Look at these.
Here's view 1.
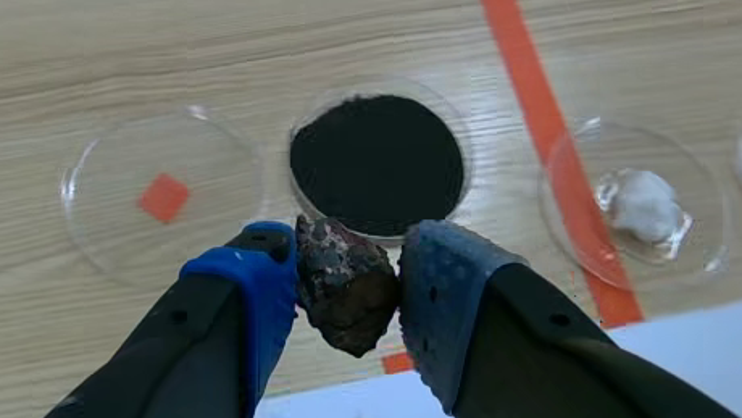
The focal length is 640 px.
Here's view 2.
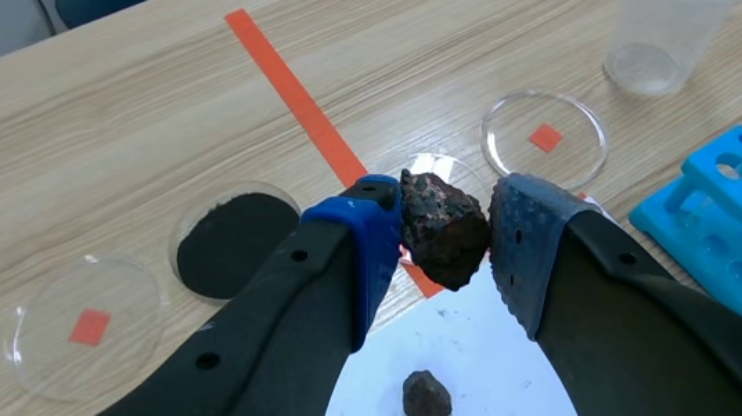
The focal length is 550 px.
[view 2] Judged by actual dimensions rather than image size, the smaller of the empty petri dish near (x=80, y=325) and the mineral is the mineral.
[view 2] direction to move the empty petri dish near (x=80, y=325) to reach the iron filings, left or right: right
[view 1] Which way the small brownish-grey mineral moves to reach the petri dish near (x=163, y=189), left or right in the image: left.
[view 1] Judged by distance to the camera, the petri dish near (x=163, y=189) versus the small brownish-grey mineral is farther.
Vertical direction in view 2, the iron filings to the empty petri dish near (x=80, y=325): down.
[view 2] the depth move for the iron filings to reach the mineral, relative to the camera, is closer
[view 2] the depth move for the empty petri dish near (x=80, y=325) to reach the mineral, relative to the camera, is closer
